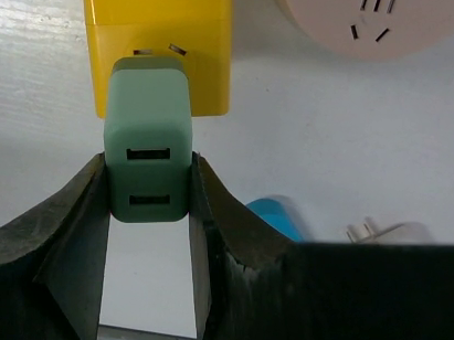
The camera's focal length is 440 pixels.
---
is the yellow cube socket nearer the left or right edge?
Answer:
left
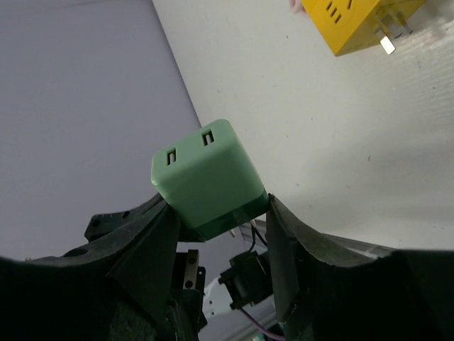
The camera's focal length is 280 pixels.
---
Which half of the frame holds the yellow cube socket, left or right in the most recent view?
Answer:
right
